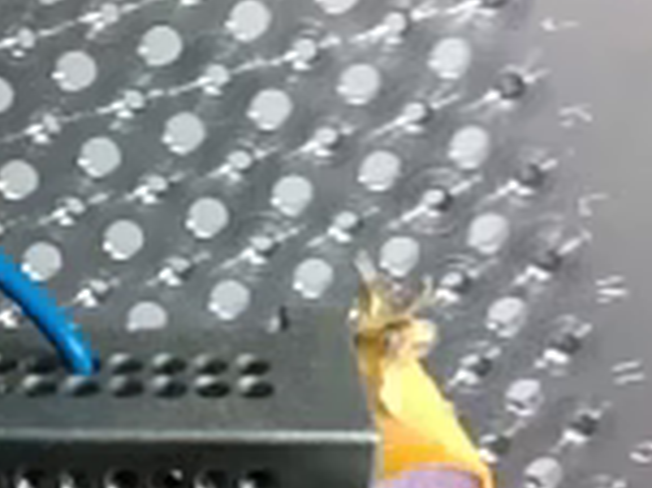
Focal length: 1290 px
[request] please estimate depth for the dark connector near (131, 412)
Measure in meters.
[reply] Somewhere near 0.110 meters.
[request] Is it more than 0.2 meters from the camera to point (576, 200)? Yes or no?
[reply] Yes.
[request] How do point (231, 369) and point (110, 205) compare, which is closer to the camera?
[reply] That's point (231, 369).
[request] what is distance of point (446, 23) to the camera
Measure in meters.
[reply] Roughly 0.287 meters.
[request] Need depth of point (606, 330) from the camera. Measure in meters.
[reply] The depth is 0.303 meters.
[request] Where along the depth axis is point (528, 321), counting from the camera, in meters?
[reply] Around 0.302 meters.
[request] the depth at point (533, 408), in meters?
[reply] Maybe 0.307 meters.
